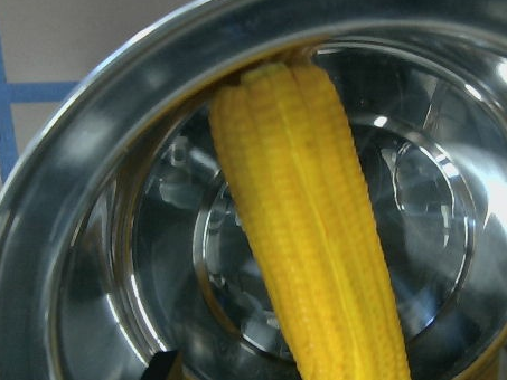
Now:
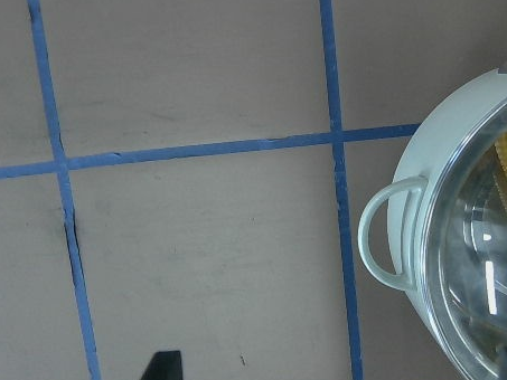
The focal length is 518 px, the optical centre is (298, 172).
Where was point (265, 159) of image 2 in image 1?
out of view
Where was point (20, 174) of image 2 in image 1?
out of view
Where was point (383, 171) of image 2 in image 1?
hidden
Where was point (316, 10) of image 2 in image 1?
out of view
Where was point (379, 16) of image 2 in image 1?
out of view
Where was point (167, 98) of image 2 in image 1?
out of view
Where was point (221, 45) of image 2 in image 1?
out of view
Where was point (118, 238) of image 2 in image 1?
out of view
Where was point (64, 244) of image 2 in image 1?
out of view
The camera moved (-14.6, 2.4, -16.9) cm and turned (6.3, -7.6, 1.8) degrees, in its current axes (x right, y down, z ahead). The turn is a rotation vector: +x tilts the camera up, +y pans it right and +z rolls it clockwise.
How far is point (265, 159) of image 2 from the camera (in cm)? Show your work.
Same point in image 1: out of view, so can't triangulate
Estimated depth ≈ 44.4 cm
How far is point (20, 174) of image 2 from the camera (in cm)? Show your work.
Same point in image 1: out of view, so can't triangulate
Estimated depth ≈ 45.0 cm
